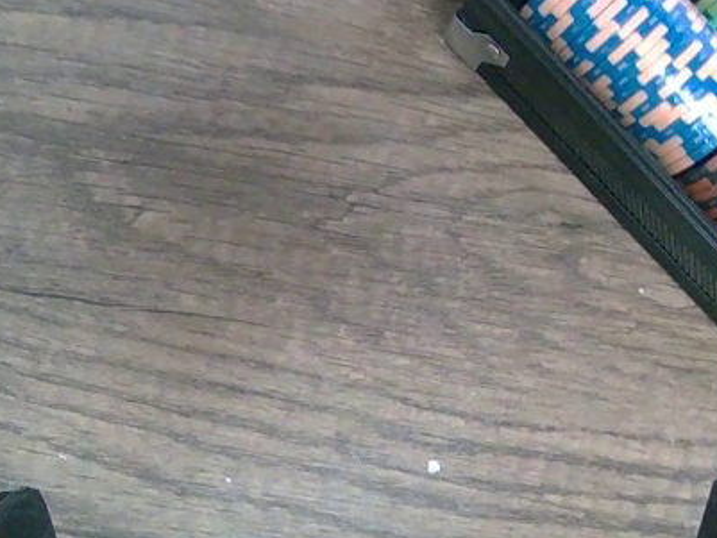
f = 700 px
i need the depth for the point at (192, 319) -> About 20.1 cm.
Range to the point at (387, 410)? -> About 20.9 cm.
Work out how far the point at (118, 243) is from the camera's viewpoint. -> About 19.9 cm.
